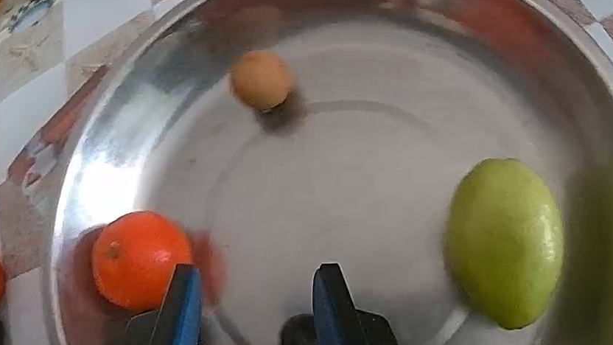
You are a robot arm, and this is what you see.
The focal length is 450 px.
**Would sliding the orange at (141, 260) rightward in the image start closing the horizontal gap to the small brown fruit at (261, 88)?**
Yes.

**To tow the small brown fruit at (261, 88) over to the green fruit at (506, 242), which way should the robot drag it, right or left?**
Right.

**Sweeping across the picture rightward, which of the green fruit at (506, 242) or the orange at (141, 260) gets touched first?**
The orange.

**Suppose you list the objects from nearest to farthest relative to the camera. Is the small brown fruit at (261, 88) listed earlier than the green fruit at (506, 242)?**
No.

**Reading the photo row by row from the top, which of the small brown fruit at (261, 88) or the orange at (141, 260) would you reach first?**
The small brown fruit.

